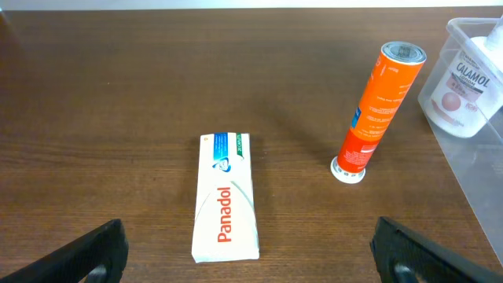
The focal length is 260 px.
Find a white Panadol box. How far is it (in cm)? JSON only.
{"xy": [225, 234], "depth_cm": 19.9}
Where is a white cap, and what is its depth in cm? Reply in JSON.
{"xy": [350, 178], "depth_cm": 25.8}
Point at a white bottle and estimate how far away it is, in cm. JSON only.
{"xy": [464, 103], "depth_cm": 26.6}
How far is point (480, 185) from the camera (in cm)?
23.0
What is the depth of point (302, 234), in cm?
22.6
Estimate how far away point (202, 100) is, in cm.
34.9
